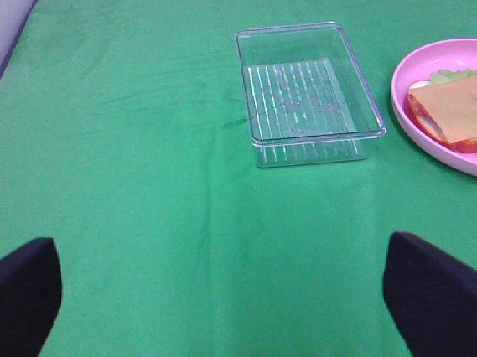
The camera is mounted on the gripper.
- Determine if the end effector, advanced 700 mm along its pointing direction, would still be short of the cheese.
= no
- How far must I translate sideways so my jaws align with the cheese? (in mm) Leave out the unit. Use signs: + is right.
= 260
